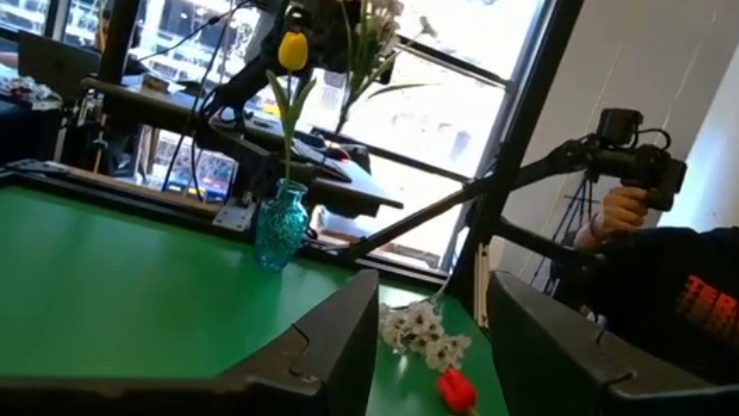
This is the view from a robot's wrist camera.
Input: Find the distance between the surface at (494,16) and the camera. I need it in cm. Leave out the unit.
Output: 336
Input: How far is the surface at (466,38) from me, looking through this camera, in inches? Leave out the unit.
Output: 134
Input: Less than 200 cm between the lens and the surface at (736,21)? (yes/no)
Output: no
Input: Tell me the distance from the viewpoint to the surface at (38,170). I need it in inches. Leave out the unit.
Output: 30
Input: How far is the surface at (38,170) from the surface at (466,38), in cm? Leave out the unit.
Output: 317
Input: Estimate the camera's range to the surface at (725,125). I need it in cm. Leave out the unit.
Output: 288
